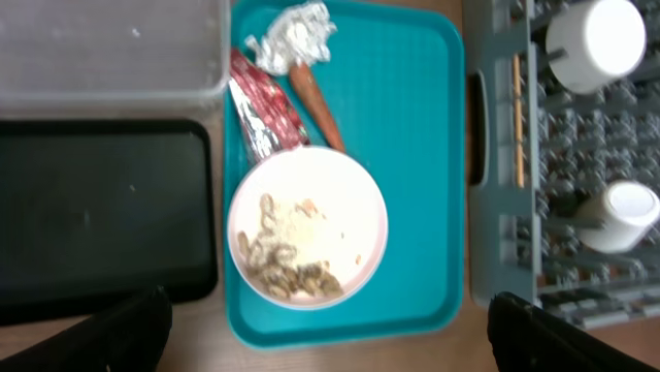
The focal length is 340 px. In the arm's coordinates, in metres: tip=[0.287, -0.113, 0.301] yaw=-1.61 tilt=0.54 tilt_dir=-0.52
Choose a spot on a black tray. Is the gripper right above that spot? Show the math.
Black tray: at (106, 195)
Where the gripper would land: (260, 219)
Gap right in the picture ≈ -0.159 m
Gap up in the picture ≈ 0.026 m
Picture right, in the arm's axes = (cos(yaw), sin(yaw)) = (cos(-1.61), sin(-1.61)) = (-0.039, -0.999)
Picture up, in the arm's axes = (-sin(yaw), cos(yaw)) = (0.999, -0.039)
Move = gap right × picture right + gap up × picture up = -0.159 × (-0.039, -0.999) + 0.026 × (0.999, -0.039) = (0.032, 0.158) m
Goal = tip + move = (0.287, -0.113) + (0.032, 0.158) = (0.319, 0.045) m
Distance to move = √(0.032² + 0.158²) = 0.161 m
Lined up (within 0.02 m)? 0.161 ≥ 0.02, so no
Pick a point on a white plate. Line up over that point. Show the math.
White plate: at (310, 172)
Where the gripper would land: (260, 219)
Gap right in the picture ≈ 0.058 m
Gap up in the picture ≈ 0.055 m
Picture right, in the arm's axes = (cos(yaw), sin(yaw)) = (cos(-1.61), sin(-1.61)) = (-0.039, -0.999)
Picture up, in the arm's axes = (-sin(yaw), cos(yaw)) = (0.999, -0.039)
Move = gap right × picture right + gap up × picture up = 0.058 × (-0.039, -0.999) + 0.055 × (0.999, -0.039) = (0.053, -0.060) m
Goal = tip + move = (0.287, -0.113) + (0.053, -0.060) = (0.340, -0.173) m
Distance to move = √(0.053² + (-0.060)²) = 0.080 m
Lined up before the move (within 0.02 m)? 0.080 ≥ 0.02, so no
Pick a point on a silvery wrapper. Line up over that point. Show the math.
Silvery wrapper: at (301, 30)
Where the gripper would land: (260, 219)
Gap right in the picture ≈ 0.041 m
Gap up in the picture ≈ 0.209 m
Picture right, in the arm's axes = (cos(yaw), sin(yaw)) = (cos(-1.61), sin(-1.61)) = (-0.039, -0.999)
Picture up, in the arm's axes = (-sin(yaw), cos(yaw)) = (0.999, -0.039)
Move = gap right × picture right + gap up × picture up = 0.041 × (-0.039, -0.999) + 0.209 × (0.999, -0.039) = (0.207, -0.049) m
Goal = tip + move = (0.287, -0.113) + (0.207, -0.049) = (0.494, -0.162) m
Distance to move = √(0.207² + (-0.049)²) = 0.213 m
Lined up before the move (within 0.02 m)? 0.213 ≥ 0.02, so no
